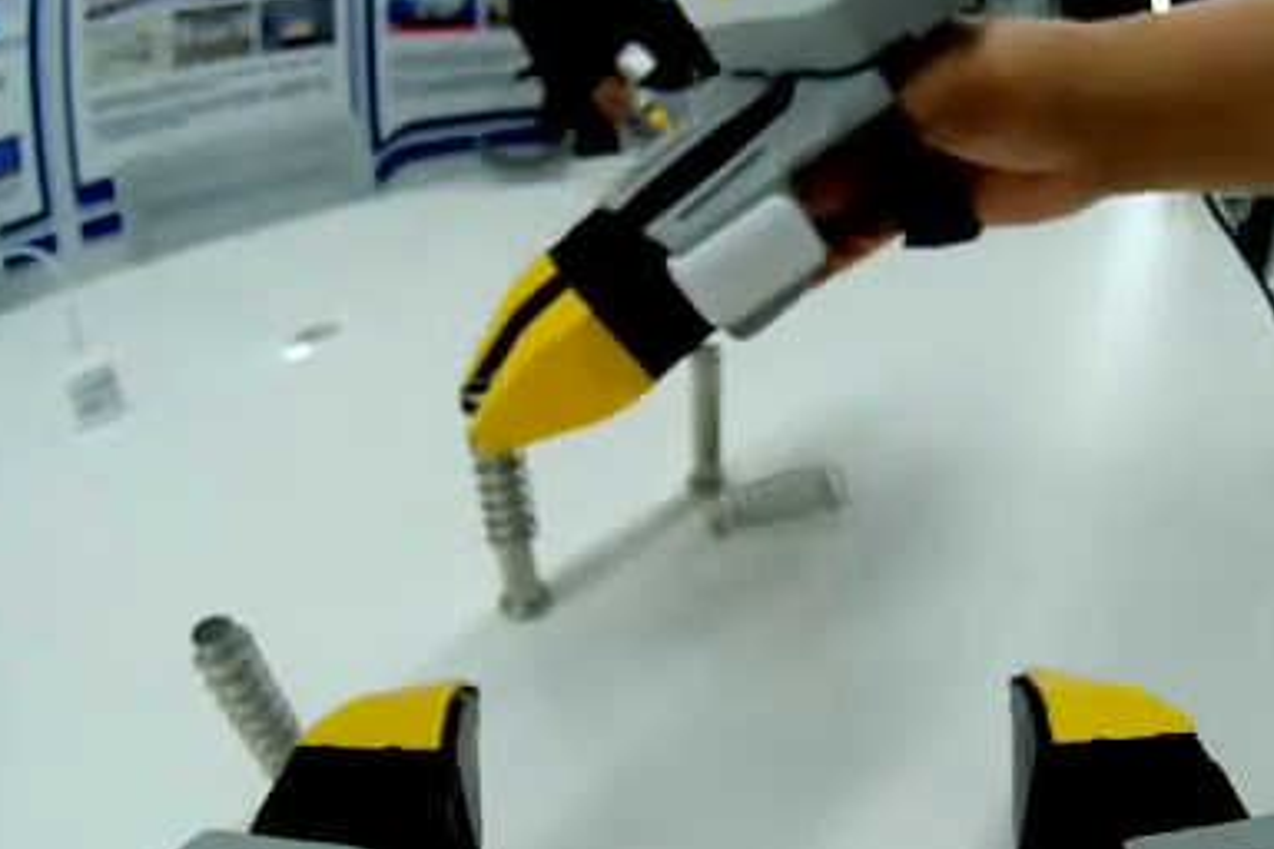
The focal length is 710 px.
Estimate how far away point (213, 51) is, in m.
1.472
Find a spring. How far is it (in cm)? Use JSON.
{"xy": [791, 492], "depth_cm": 25.8}
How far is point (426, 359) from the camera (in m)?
0.392
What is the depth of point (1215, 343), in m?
0.423
